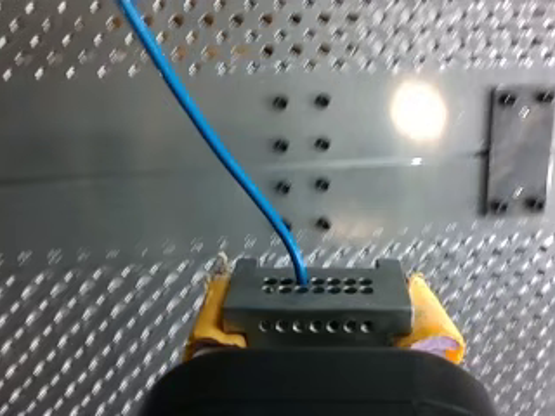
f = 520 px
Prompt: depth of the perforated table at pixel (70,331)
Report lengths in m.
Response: 0.399

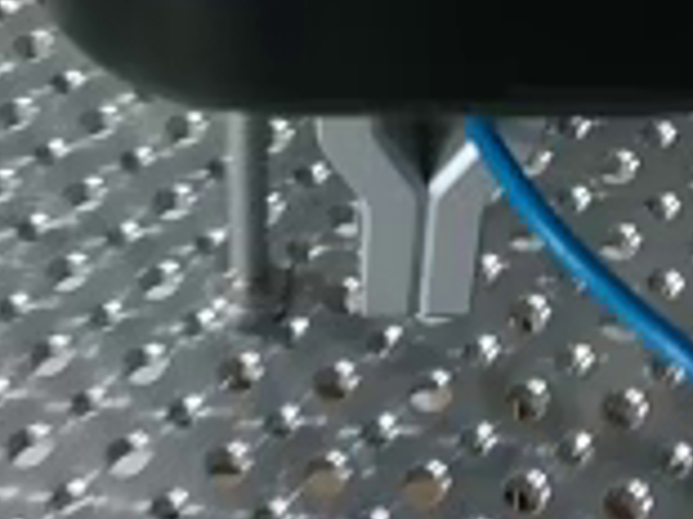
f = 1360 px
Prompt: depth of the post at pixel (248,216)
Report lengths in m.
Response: 0.263

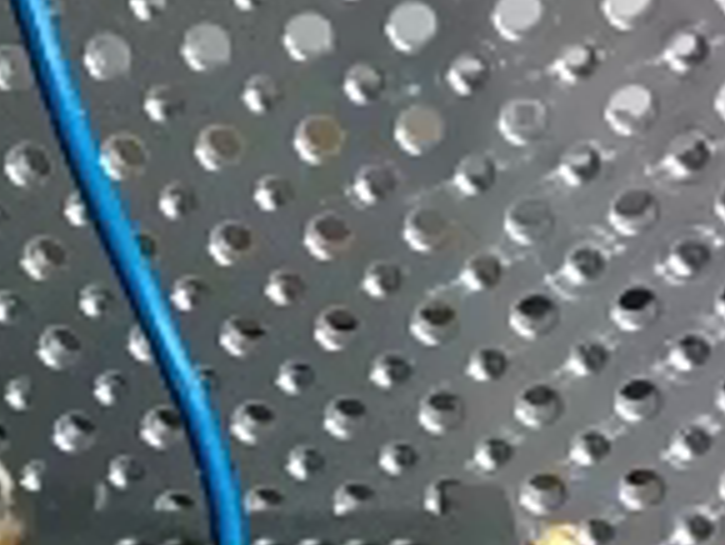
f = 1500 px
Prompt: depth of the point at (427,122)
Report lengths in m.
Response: 0.300

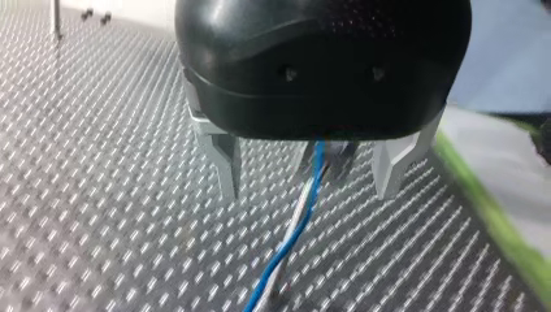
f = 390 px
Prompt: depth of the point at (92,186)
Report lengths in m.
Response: 0.316

